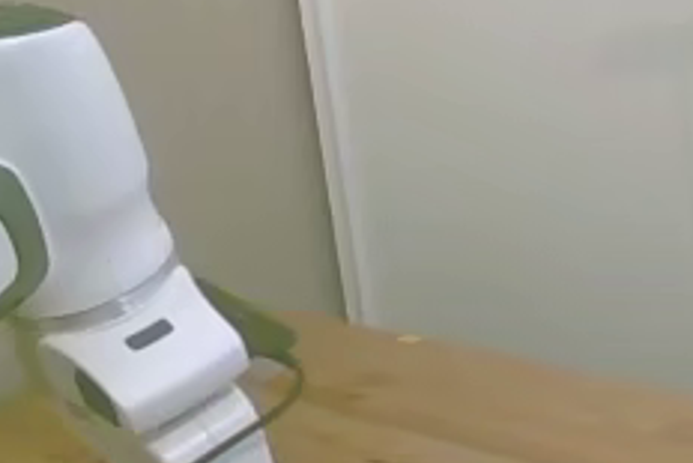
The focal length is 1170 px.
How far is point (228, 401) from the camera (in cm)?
52.4
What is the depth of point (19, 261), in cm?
47.9
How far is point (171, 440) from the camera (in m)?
0.507
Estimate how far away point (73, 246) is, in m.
0.511
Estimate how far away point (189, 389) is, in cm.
50.7
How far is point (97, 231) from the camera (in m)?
0.515
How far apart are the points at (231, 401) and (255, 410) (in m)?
0.012
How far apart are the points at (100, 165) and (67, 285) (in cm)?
5.6
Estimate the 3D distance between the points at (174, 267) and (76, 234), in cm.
5.9
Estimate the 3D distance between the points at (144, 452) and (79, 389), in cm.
5.0
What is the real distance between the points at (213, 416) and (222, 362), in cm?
2.4
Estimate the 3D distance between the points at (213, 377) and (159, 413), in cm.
2.8
